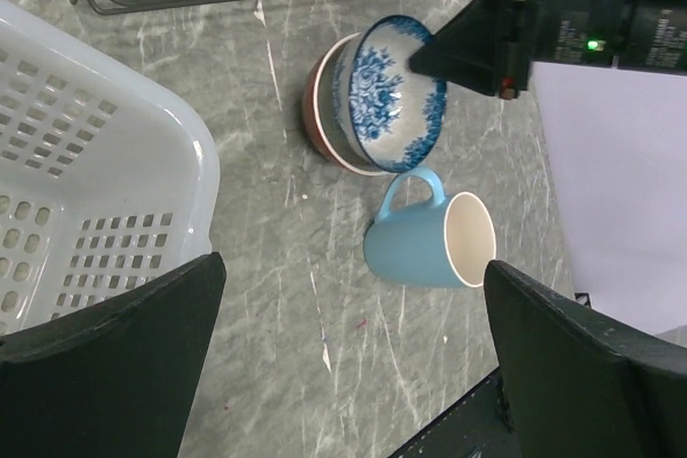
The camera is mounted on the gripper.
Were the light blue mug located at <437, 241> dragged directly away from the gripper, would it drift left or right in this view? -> right
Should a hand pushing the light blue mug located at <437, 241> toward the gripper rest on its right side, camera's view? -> yes
